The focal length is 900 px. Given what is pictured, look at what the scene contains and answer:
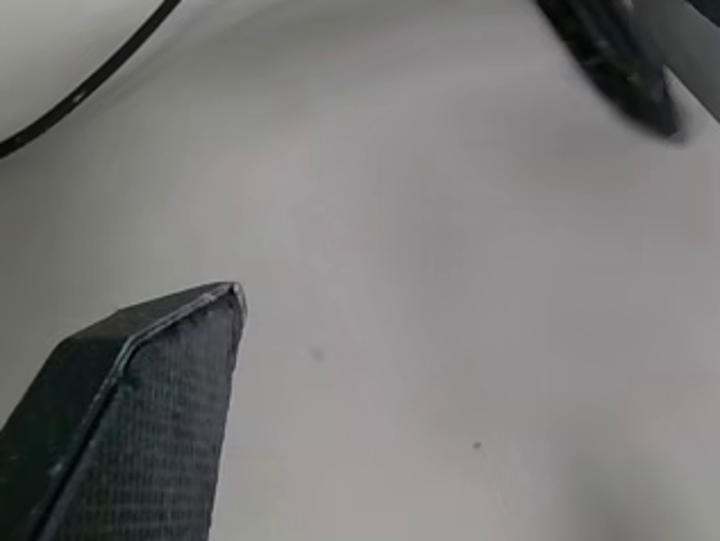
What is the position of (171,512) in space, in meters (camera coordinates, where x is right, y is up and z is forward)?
(-0.016, -0.021, 0.081)

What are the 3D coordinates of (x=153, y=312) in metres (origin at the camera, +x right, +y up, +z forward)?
(-0.019, -0.004, 0.088)

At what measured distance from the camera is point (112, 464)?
0.070 m

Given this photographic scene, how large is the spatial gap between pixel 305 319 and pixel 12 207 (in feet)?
0.385

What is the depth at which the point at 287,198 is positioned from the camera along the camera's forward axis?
301 millimetres

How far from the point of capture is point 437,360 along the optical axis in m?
0.243

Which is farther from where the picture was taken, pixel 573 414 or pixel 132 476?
pixel 573 414

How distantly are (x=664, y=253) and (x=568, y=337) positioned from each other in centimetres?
4.6

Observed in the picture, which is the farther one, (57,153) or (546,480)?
(57,153)

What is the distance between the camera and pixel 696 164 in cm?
29.1

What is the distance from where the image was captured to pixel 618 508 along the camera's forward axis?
204mm

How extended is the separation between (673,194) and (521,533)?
132mm

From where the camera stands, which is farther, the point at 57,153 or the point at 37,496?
the point at 57,153

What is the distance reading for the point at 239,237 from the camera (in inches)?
11.41

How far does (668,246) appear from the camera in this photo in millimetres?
265

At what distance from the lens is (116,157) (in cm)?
32.7

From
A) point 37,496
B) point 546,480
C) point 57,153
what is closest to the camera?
point 37,496

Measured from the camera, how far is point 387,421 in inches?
9.10

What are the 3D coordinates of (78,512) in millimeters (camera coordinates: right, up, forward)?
(-19, -17, 65)

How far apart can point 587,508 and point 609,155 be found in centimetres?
13.7

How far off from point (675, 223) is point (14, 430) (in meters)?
0.238

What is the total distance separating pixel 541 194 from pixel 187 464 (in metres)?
0.220

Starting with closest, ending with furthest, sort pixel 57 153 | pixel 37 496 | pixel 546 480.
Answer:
pixel 37 496
pixel 546 480
pixel 57 153
